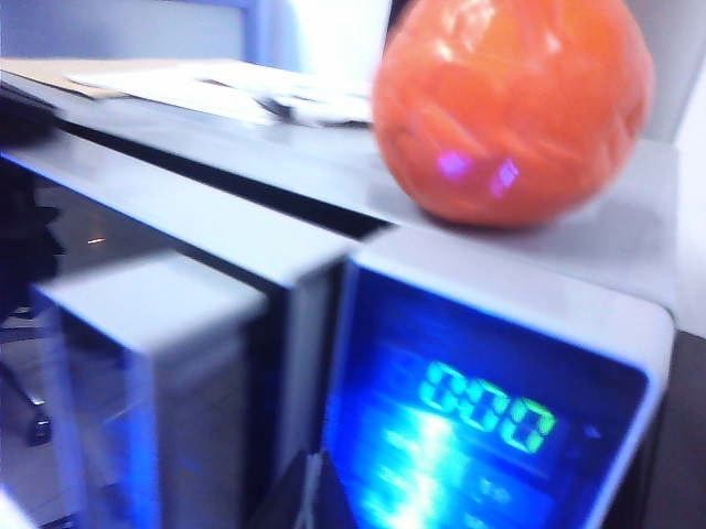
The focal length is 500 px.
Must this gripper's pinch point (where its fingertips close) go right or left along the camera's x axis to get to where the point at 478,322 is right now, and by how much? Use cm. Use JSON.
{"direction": "right", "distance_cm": 3.8}

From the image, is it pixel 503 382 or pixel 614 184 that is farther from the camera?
pixel 614 184

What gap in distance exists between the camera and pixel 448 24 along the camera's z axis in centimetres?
12.6

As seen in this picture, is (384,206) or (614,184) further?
(614,184)

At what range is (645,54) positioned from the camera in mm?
130

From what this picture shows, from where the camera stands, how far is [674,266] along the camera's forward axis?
0.15 meters

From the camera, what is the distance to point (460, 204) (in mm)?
140

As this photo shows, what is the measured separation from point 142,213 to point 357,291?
6.7 centimetres

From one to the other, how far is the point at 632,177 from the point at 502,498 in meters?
0.18

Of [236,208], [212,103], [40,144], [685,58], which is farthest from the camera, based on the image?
[685,58]

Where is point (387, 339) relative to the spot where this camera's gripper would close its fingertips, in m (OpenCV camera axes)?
(0.017, -0.016, 0.042)

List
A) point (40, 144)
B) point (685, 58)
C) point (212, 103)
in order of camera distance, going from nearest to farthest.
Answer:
point (40, 144) < point (212, 103) < point (685, 58)

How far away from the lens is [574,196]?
13.4 cm

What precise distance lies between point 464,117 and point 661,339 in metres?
0.07

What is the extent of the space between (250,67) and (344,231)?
13.60 inches

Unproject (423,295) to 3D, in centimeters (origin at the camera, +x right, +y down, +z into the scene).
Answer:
(1.6, 0.8, 12.8)

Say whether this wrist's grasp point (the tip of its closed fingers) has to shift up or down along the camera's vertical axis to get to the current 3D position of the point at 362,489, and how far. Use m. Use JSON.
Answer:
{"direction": "down", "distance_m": 0.034}

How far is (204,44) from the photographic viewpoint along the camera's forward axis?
71.9 centimetres

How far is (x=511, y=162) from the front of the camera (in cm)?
12.5

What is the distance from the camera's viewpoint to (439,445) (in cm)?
13.8

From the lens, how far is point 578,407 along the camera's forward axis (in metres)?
0.12

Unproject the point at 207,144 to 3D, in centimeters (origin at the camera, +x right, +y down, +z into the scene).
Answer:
(-6.5, -5.1, 21.7)

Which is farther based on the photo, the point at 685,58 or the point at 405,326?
the point at 685,58

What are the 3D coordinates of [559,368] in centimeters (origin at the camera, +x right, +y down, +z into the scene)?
(4.6, 2.4, 11.5)

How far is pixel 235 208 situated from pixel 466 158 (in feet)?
0.24

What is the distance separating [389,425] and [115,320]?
8.0 centimetres

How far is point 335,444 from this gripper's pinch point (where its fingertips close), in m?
0.07
